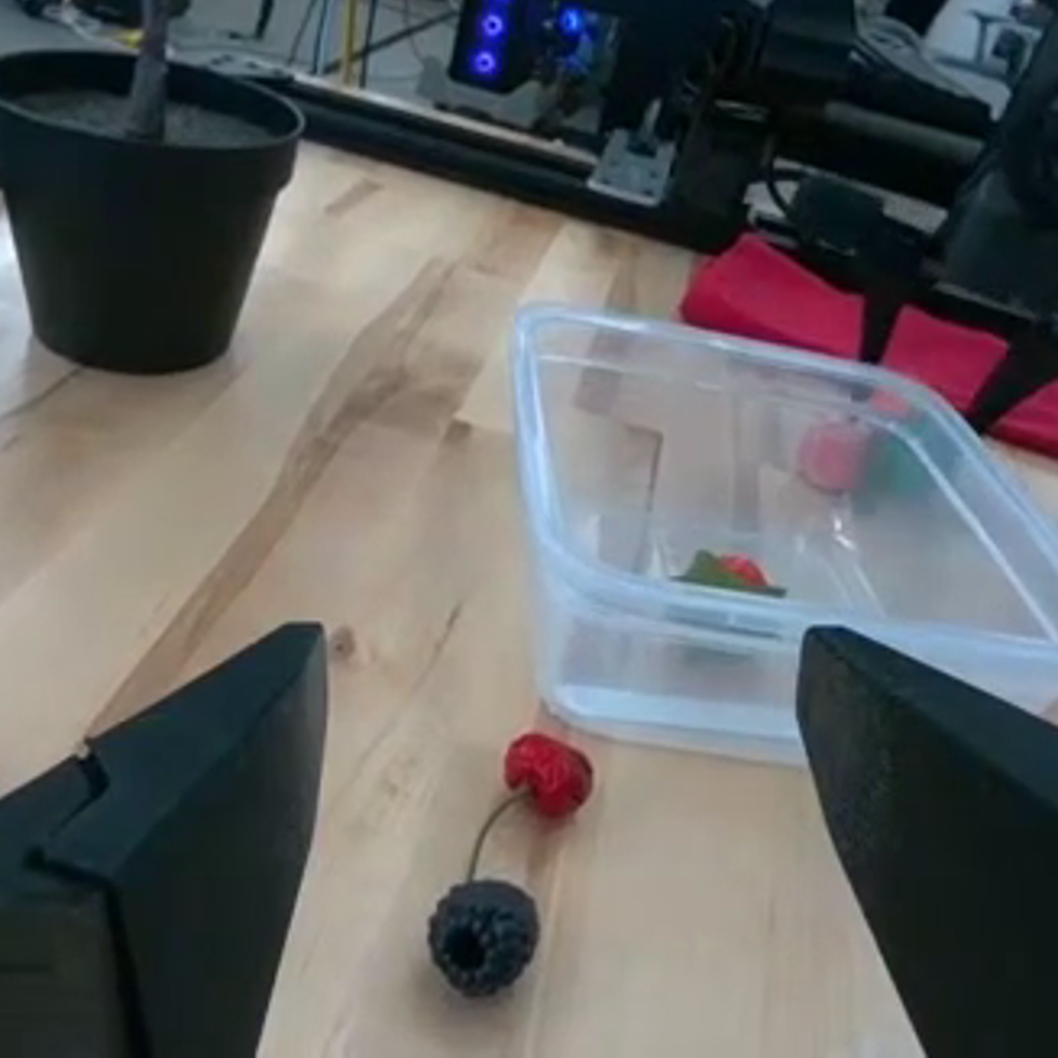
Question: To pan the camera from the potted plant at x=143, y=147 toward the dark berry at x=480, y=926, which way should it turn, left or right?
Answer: Right

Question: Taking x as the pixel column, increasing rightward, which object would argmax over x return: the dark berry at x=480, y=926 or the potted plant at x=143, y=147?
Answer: The dark berry

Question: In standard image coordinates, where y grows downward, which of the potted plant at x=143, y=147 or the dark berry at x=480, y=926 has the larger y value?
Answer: The dark berry

